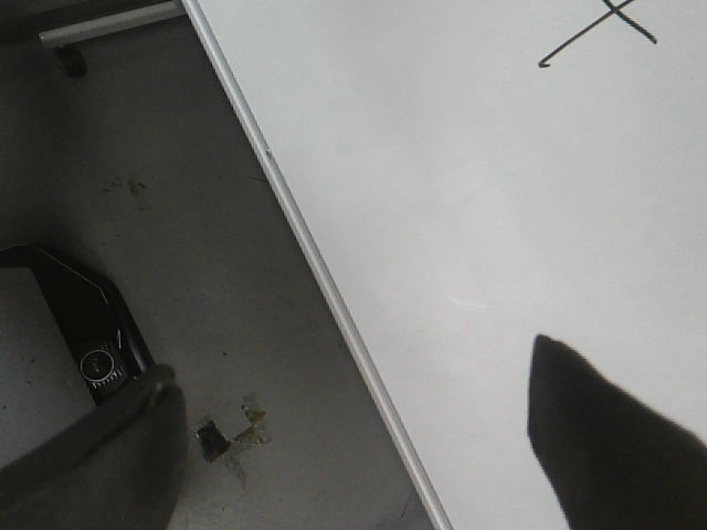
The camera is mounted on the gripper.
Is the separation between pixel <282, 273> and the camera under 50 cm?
No
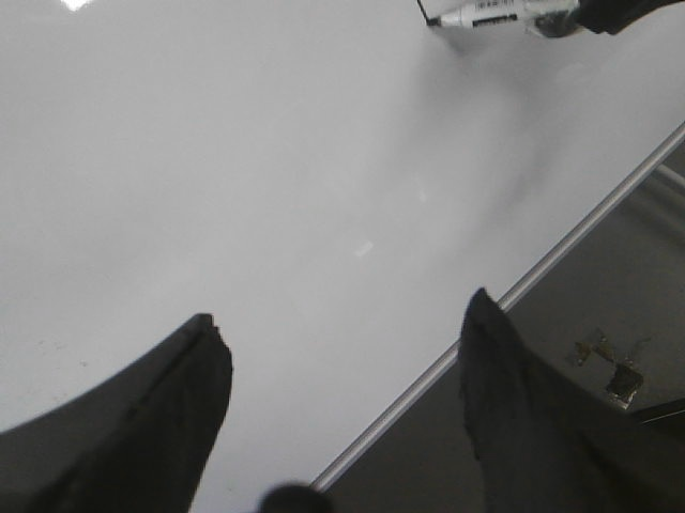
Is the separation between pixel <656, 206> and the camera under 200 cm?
Yes
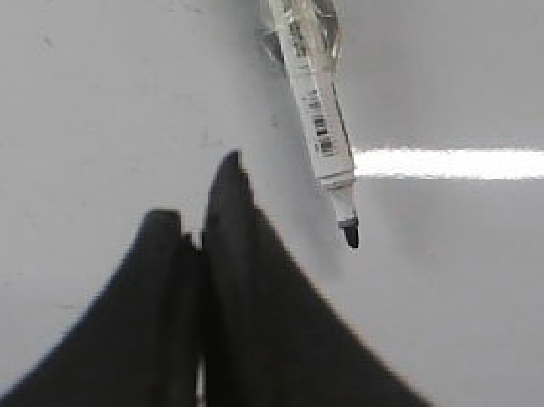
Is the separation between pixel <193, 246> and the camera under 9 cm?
No
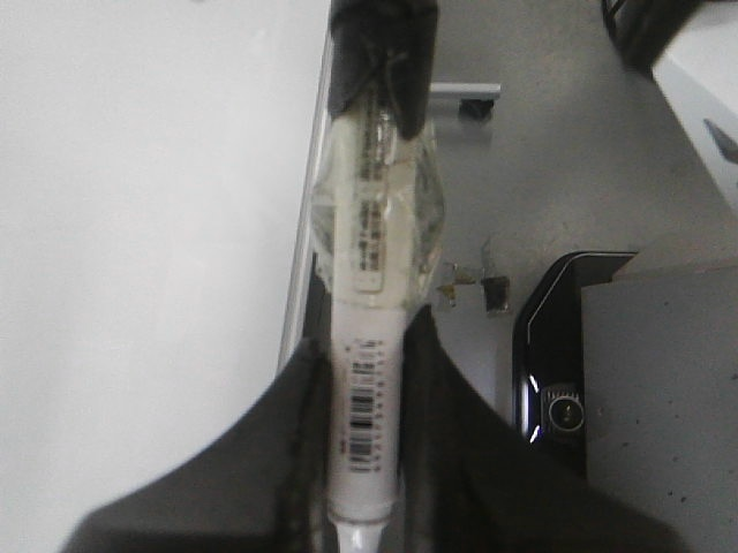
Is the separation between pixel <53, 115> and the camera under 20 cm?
No
